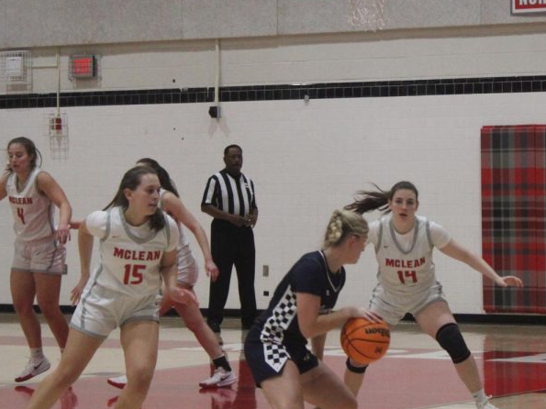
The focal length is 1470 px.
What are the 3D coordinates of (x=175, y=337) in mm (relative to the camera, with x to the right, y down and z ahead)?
(-1026, 1409, 15686)

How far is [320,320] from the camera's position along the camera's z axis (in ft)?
23.4

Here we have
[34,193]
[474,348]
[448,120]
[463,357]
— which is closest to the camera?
[463,357]

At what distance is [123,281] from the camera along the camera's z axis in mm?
7708

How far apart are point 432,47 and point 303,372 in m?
9.69

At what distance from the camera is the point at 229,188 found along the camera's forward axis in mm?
14212

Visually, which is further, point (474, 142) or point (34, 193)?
point (474, 142)

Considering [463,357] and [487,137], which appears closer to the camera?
[463,357]

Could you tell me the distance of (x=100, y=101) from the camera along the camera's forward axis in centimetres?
1828

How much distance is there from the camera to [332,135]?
55.7ft

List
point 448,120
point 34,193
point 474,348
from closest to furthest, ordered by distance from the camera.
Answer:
point 34,193 → point 474,348 → point 448,120

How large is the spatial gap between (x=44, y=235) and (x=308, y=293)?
4565 millimetres

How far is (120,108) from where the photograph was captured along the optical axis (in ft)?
59.6

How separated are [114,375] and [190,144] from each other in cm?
603

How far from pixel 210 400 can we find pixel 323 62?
23.7 ft

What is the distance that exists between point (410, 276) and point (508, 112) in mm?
7162

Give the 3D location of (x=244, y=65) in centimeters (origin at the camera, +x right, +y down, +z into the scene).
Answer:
(-34, -165, 1748)

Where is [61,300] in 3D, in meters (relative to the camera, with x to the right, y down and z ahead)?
(-2.69, 1.21, 18.87)

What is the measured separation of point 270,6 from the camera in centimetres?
1717

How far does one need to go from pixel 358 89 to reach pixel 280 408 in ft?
33.4

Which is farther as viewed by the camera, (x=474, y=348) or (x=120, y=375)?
(x=474, y=348)

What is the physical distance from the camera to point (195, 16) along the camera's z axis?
17635 millimetres

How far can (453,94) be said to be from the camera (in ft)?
53.7
